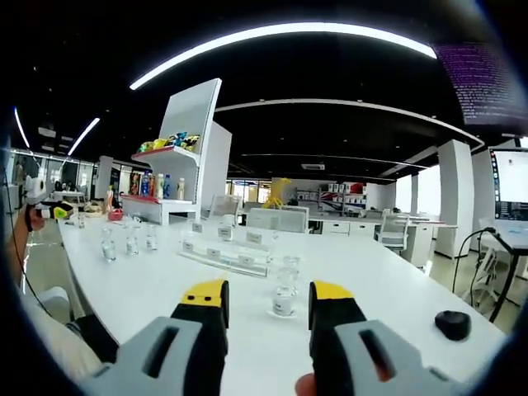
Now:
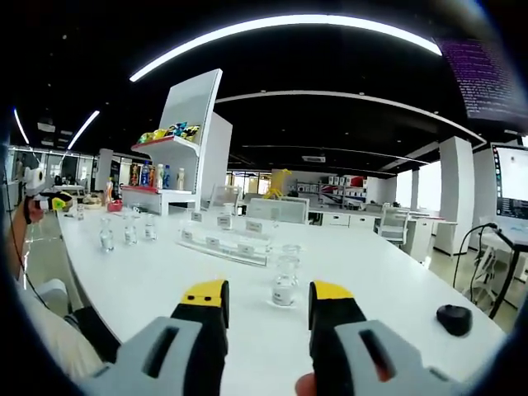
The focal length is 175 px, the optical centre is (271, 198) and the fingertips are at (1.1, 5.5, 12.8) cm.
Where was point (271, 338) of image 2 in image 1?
[272, 347]
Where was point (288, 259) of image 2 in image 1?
[288, 271]
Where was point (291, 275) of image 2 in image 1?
[291, 286]
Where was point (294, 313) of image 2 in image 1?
[294, 322]
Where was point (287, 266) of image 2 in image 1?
[287, 277]
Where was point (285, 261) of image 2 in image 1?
[285, 272]
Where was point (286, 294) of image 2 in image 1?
[287, 304]
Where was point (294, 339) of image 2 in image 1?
[294, 347]
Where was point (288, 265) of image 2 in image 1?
[288, 277]
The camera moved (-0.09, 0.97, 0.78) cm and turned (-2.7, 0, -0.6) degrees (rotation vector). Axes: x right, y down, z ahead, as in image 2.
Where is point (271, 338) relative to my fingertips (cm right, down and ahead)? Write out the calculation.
In image 1: (272, 347)
Lens distortion: too large to triangulate
Depth ~ 18.7 cm
Right of the camera ~ 0.1 cm
Down from the camera ~ 19.7 cm
From the fingertips = (right, down, depth) - fingertips = (0.1, 19.7, 18.7) - (1.1, 5.5, 12.8) = (-1.0, 14.2, 5.9) cm
Between the fingers? no
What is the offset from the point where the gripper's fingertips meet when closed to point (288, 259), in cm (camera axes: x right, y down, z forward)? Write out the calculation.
In image 1: (288, 271)
Lens distortion: small
Corrected for the turn = (288, 271) rotated by (2.7, 0, 0.6) degrees = (287, 262)
Disparity in y = 262 - 259 = 3 px, too small to triangulate
Depth ~ 29.0 cm
Right of the camera ~ 3.0 cm
Down from the camera ~ 10.6 cm
From the fingertips = (right, down, depth) - fingertips = (3.0, 10.6, 29.0) - (1.1, 5.5, 12.8) = (1.9, 5.1, 16.2) cm
Between the fingers? no
